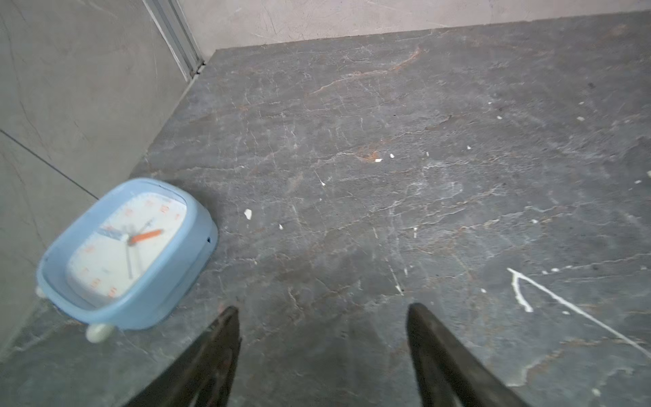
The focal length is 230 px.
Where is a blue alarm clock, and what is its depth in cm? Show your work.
Pixel: (123, 249)
Edge pixels: (83, 214), (178, 303)
Apparent size = sqrt((178 - 83)^2 + (303 - 214)^2) = 130 px
Physical size ≈ 9.9 cm
Distance from the camera = focal length * physical size / apparent size = 230 * 9.9 / 130 = 17.5 cm
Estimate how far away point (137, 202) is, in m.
0.187
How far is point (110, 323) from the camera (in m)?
0.132
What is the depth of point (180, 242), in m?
0.151
